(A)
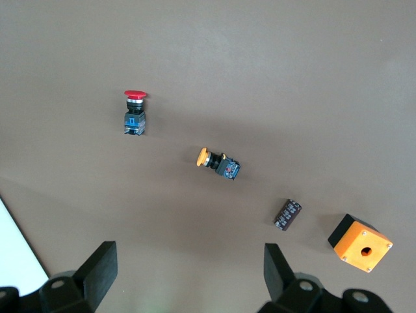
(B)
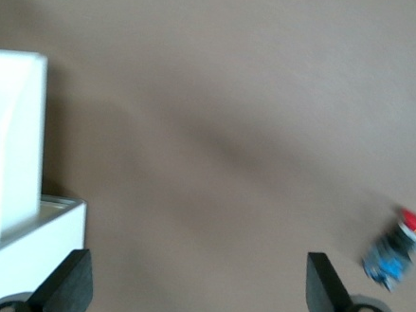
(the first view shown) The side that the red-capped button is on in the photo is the left.
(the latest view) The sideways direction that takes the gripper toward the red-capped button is right.
